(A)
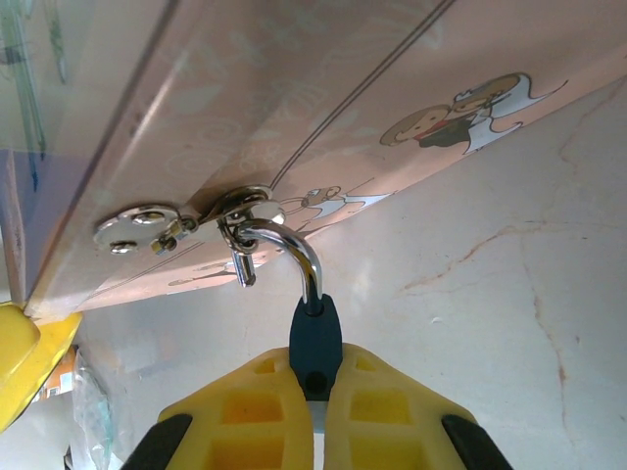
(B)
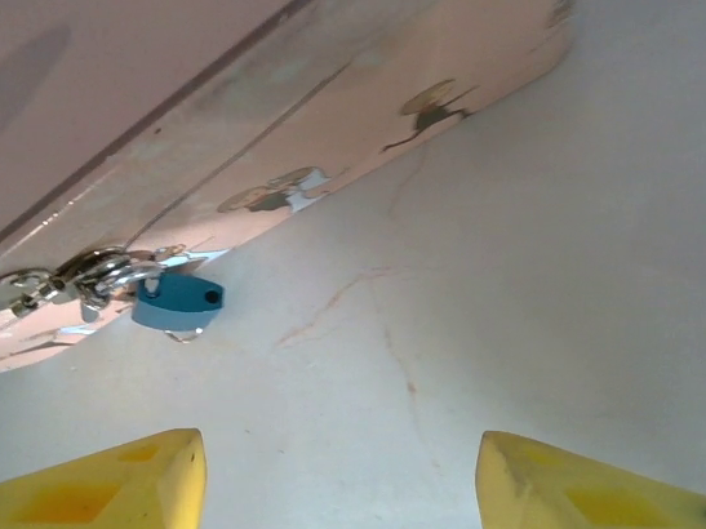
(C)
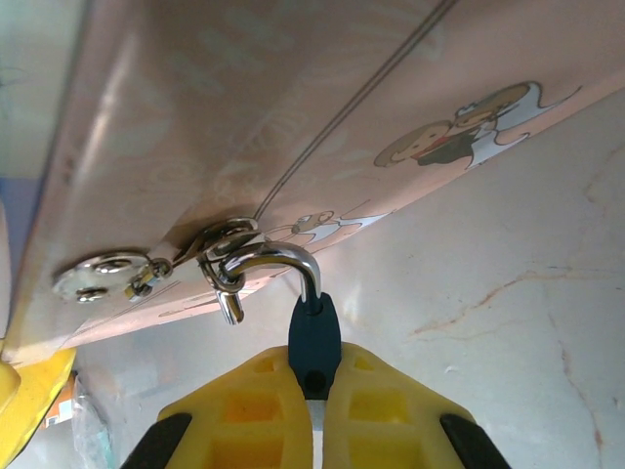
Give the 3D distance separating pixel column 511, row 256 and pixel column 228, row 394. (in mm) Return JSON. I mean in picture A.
{"estimate_mm": 73}
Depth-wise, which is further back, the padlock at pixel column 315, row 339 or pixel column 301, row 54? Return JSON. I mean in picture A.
{"estimate": "padlock at pixel column 315, row 339"}
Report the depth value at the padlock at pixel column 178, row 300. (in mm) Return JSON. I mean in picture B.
{"estimate_mm": 150}
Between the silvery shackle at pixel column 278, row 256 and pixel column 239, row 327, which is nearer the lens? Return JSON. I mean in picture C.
{"estimate": "silvery shackle at pixel column 278, row 256"}
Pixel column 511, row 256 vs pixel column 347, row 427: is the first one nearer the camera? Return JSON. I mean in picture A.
{"estimate": false}
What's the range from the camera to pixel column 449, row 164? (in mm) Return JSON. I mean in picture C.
{"estimate_mm": 82}
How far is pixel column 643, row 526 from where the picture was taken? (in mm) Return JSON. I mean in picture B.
{"estimate_mm": 66}
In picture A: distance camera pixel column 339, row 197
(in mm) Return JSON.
{"estimate_mm": 104}
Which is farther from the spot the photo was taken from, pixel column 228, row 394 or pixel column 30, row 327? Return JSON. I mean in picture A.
{"estimate": "pixel column 30, row 327"}
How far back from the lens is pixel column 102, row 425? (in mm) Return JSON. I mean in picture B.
{"estimate_mm": 197}
